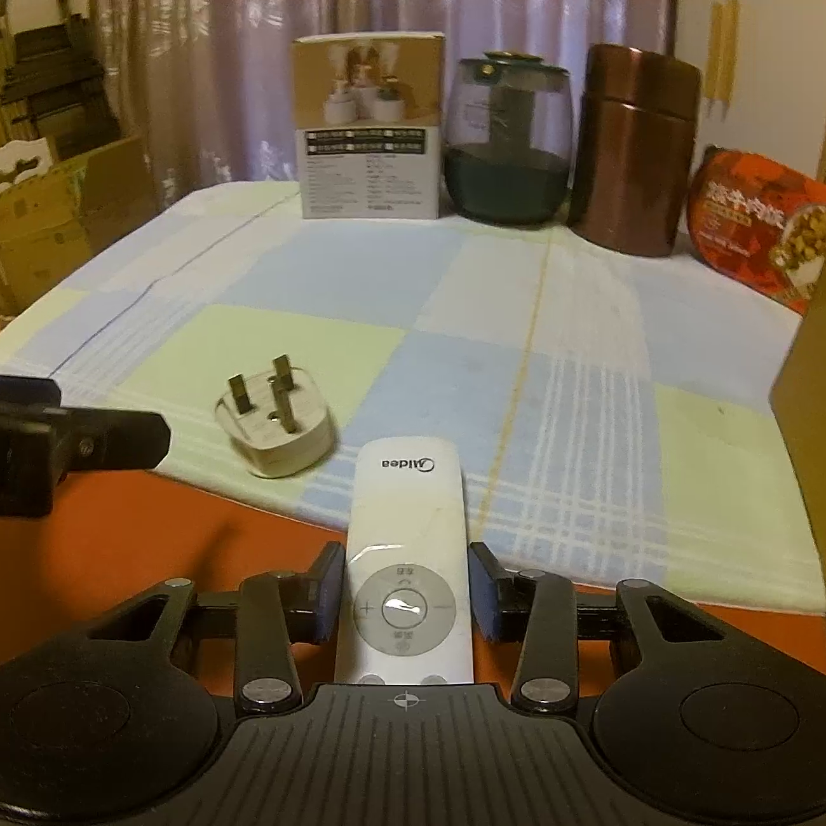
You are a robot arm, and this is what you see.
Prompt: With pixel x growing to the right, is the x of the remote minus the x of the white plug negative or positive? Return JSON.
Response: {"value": "positive"}

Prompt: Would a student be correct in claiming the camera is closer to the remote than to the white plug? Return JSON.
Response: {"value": "yes"}

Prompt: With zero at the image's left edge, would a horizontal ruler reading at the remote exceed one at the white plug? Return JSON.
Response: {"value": "yes"}

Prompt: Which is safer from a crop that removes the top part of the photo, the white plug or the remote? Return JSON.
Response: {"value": "the remote"}

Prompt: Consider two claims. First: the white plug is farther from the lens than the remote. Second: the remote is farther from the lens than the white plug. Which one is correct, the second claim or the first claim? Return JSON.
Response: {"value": "the first claim"}

